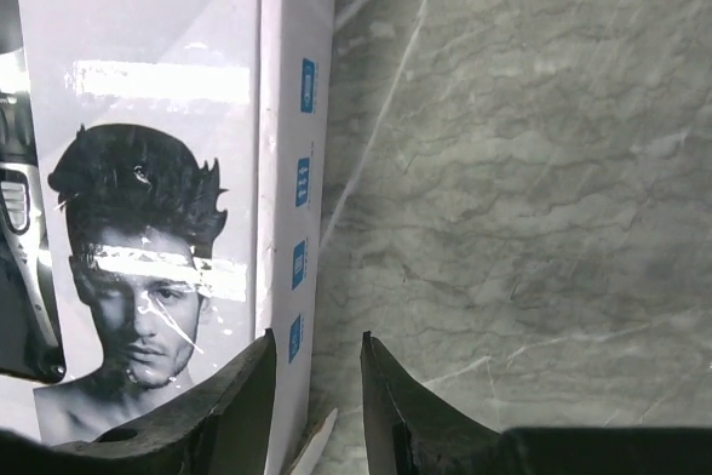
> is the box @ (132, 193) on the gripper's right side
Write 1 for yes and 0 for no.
0
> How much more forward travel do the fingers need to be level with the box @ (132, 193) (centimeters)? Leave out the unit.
3
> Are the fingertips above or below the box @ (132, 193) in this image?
below
